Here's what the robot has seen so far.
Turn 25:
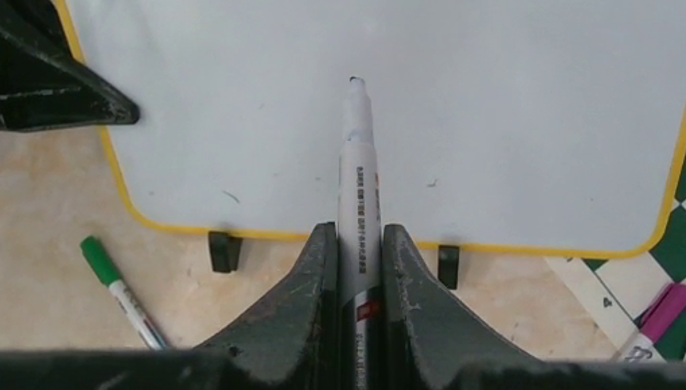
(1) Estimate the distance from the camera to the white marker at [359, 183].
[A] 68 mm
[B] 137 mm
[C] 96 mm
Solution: B
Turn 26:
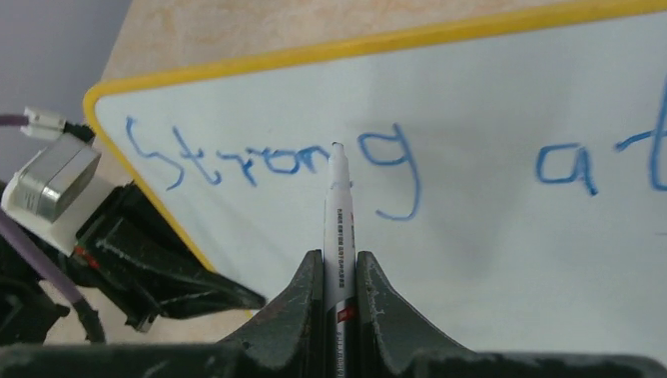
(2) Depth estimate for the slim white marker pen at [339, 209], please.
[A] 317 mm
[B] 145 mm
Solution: B
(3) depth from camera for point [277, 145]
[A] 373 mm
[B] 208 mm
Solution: B
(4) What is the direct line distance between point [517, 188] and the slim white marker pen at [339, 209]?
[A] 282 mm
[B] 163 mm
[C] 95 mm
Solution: C
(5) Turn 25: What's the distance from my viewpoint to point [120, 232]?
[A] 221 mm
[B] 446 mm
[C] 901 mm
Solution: B
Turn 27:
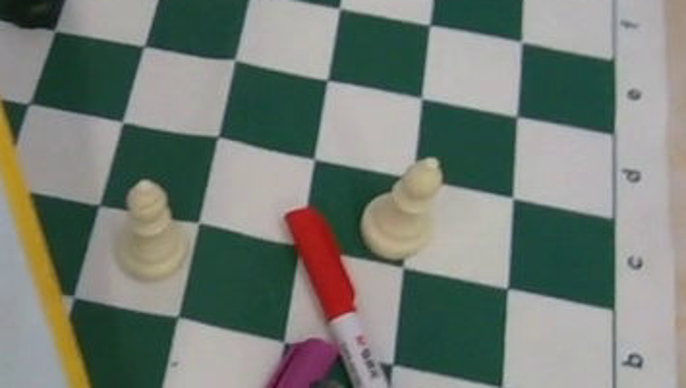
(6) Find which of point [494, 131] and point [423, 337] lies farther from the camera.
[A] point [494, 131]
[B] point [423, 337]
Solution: A
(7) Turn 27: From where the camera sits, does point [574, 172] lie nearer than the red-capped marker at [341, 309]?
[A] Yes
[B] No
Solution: B
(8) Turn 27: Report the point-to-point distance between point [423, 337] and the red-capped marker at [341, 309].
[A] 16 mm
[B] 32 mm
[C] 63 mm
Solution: B
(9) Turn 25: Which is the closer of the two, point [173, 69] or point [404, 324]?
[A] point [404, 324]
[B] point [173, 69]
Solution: A
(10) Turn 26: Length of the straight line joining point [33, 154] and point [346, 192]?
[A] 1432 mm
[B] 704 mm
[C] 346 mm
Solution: B
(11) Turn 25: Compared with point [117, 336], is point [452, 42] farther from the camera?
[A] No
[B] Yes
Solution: A
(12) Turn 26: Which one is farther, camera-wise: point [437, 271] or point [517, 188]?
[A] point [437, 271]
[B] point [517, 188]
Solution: A
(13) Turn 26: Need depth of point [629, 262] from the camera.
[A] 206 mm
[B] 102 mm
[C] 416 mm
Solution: A
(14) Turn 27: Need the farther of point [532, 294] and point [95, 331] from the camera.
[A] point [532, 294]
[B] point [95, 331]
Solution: A
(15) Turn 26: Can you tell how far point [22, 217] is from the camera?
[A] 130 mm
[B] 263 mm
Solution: B
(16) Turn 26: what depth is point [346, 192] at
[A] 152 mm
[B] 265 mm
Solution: A
